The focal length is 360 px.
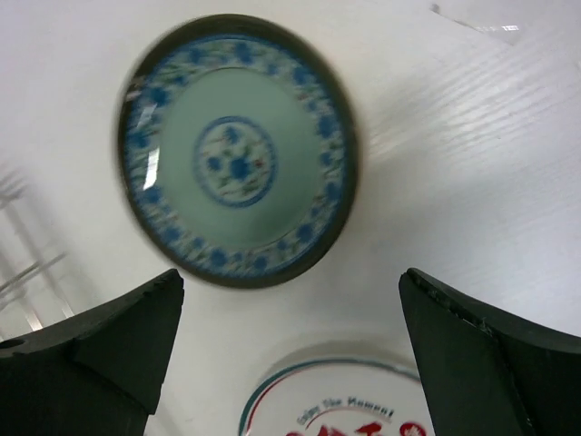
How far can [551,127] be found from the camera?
0.171 metres

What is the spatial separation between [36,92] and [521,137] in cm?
31.7

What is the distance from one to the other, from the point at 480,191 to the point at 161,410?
293mm

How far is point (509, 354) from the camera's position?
0.241ft

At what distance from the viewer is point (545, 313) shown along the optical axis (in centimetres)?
19.2

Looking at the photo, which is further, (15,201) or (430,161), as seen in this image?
(15,201)

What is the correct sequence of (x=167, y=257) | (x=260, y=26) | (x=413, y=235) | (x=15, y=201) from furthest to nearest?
(x=15, y=201) → (x=167, y=257) → (x=413, y=235) → (x=260, y=26)

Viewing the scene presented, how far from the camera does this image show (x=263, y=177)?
207 mm

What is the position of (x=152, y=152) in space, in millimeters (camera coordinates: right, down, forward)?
(-89, -43, 222)

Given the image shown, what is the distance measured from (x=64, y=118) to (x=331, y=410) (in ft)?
0.916

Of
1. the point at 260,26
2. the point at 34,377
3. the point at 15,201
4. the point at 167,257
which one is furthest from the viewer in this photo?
the point at 15,201

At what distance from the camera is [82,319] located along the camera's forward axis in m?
0.093

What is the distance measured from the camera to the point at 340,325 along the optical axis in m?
0.229

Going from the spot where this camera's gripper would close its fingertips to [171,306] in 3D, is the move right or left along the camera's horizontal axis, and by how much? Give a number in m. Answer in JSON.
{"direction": "left", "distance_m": 0.044}

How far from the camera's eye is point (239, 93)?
7.80 inches

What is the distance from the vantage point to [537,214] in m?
0.182

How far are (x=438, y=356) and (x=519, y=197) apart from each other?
116mm

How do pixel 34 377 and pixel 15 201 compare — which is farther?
pixel 15 201

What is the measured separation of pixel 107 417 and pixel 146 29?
0.220 meters

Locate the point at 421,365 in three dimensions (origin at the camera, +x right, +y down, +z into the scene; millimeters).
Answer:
(45, 51, 125)

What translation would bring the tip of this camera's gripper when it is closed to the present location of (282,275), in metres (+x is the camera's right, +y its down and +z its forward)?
(-0.005, 0.009, 0.058)

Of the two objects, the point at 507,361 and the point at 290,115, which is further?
the point at 290,115

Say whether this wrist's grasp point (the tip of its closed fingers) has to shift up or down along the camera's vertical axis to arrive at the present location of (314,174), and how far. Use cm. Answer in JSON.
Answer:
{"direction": "up", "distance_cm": 4.8}

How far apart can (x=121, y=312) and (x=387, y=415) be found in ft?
0.642

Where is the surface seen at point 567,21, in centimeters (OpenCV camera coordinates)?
(12.4, -9.0, 16.1)

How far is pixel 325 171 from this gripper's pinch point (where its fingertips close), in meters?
0.069

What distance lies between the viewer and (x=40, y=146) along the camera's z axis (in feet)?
0.881
